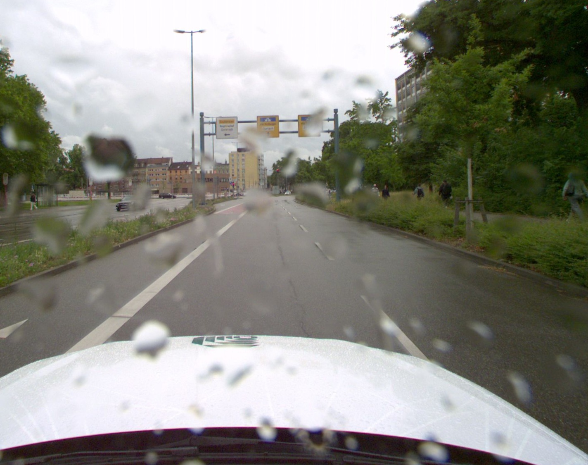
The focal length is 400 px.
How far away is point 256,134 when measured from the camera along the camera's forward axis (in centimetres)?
3337

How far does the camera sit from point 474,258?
31.2 ft

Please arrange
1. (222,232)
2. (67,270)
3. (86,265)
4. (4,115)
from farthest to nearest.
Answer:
1. (4,115)
2. (222,232)
3. (86,265)
4. (67,270)

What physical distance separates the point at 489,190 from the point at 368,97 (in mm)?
41437

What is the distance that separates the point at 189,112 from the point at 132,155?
44.1m

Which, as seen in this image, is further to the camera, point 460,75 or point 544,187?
point 544,187

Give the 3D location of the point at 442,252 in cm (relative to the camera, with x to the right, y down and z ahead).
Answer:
(333, 41, 1038)

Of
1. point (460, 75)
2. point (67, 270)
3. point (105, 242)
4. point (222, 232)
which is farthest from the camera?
point (222, 232)

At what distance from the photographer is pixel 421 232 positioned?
1362 cm

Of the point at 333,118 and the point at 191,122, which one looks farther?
the point at 333,118

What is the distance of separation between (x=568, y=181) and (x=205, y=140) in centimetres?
2305

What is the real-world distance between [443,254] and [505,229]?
1.43 metres

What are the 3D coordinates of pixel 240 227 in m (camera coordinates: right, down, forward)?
(-2.21, -0.18, 15.78)

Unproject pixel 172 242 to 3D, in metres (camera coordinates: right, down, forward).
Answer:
(-3.53, 0.28, 11.17)

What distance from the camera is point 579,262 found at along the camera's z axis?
665 centimetres

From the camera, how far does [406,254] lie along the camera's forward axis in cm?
998

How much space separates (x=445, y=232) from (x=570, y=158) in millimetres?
9436

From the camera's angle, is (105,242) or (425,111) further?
(425,111)

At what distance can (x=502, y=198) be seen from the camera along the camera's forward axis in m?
21.0

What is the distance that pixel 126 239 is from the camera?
404 inches

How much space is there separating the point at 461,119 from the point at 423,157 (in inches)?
1386

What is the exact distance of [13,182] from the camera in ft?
177

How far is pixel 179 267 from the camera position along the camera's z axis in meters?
7.48
